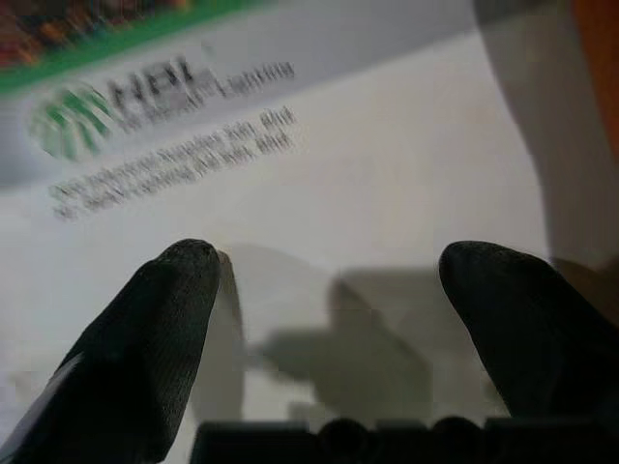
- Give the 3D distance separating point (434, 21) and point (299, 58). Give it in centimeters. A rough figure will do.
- 4 cm
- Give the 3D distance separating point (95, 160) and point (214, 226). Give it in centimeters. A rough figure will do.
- 4 cm
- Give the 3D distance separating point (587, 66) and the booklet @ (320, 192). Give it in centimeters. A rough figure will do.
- 8 cm
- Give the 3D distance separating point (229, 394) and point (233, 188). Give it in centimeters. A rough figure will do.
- 6 cm
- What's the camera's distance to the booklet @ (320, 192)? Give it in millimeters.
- 112 mm
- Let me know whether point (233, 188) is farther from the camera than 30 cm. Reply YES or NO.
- NO
